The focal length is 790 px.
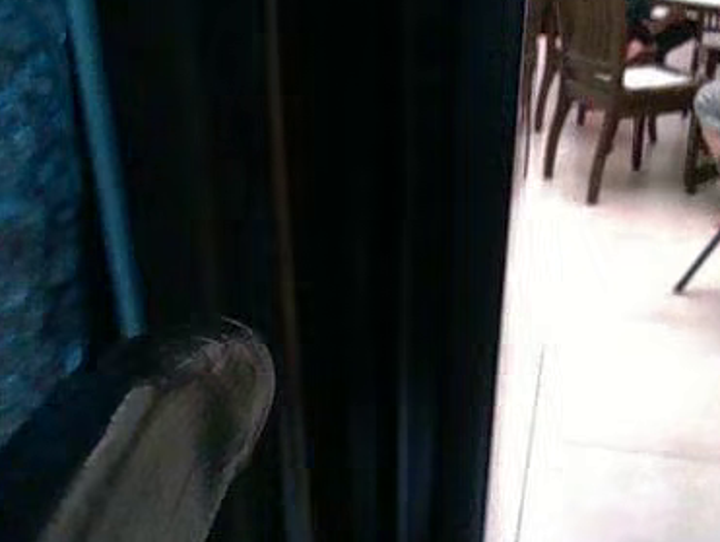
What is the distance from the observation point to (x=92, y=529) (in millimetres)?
62

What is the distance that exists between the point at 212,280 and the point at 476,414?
0.072 metres

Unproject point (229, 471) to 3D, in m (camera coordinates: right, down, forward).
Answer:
(-0.016, 0.025, 0.095)

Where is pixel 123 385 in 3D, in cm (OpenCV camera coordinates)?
(-2.2, 1.1, 7.5)

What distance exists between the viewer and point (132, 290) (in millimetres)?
128

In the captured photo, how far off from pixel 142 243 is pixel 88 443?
6.1 cm

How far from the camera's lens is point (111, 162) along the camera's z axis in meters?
0.119

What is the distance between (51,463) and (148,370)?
0.015 m

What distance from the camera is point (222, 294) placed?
0.122 meters

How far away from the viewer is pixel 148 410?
0.073m

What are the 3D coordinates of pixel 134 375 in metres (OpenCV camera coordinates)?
(-0.022, 0.010, 0.077)

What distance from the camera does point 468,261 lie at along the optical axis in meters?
0.151

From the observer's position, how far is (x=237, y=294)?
12.2 centimetres

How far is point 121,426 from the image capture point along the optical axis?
7.0 cm

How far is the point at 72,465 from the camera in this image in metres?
0.065
